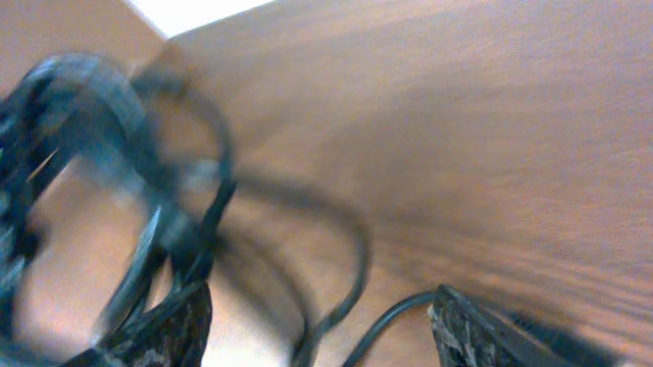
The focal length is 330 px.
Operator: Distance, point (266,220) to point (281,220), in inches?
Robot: 0.7 inches.
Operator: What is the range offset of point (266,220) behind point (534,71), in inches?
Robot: 2.8 inches.
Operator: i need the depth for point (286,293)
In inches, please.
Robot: 10.3 inches.
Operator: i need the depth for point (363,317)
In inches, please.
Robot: 8.6 inches.
